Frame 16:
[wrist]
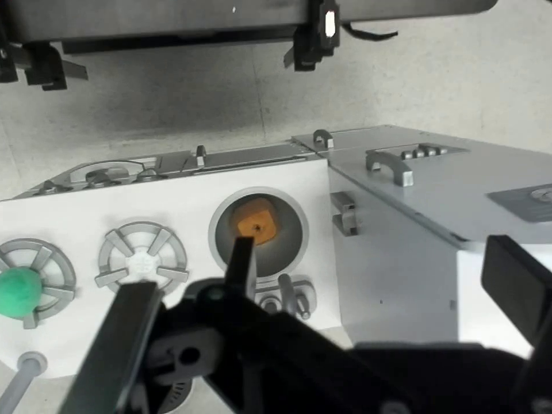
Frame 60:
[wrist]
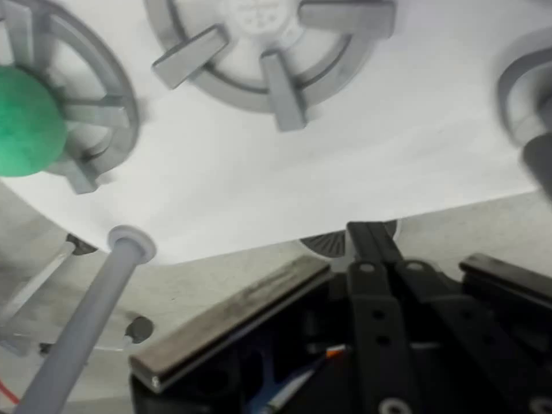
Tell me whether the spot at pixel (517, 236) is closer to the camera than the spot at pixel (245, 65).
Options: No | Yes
No

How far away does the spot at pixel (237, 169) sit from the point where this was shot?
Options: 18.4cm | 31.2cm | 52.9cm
31.2cm

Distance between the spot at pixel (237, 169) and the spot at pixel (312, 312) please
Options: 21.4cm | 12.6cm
21.4cm

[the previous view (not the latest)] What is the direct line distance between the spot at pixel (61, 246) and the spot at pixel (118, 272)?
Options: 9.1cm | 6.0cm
9.1cm

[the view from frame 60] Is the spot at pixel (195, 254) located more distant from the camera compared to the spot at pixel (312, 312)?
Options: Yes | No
Yes

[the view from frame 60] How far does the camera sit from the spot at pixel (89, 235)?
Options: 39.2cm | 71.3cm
39.2cm

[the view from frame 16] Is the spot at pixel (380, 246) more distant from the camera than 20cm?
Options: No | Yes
Yes

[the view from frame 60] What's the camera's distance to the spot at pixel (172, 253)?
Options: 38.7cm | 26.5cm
38.7cm

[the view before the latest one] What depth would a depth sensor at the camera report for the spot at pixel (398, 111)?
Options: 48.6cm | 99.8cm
99.8cm

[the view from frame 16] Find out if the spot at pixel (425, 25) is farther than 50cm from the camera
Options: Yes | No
Yes

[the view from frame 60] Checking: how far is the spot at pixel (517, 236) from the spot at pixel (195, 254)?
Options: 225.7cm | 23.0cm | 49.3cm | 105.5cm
105.5cm

